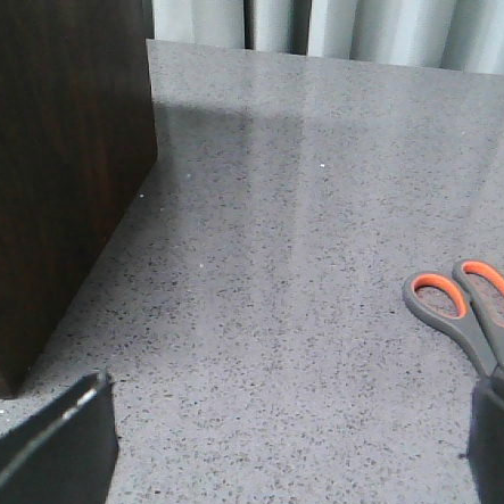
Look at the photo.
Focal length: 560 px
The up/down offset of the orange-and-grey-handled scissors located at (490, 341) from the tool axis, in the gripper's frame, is 9.8 cm down.
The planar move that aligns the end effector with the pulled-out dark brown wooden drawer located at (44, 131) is 13.0 cm left and 3.2 cm up.
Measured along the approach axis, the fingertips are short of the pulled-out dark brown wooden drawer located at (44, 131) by 19.8 cm.
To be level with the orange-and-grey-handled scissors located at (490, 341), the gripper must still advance 20.8 cm.
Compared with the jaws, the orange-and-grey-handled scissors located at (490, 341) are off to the right.
